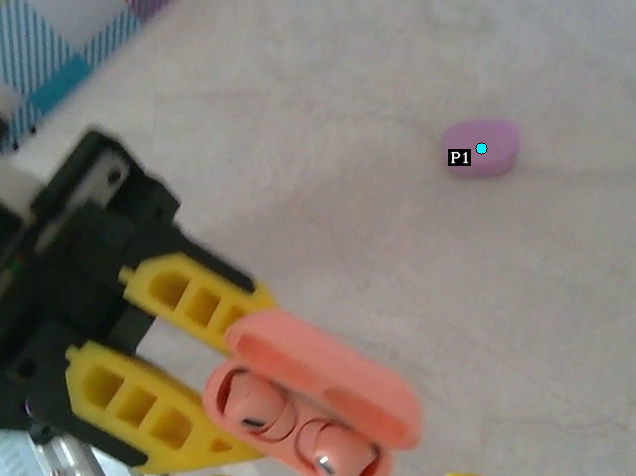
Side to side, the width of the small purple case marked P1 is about 5.7 centimeters.
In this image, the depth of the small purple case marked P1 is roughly 39.3 centimeters.
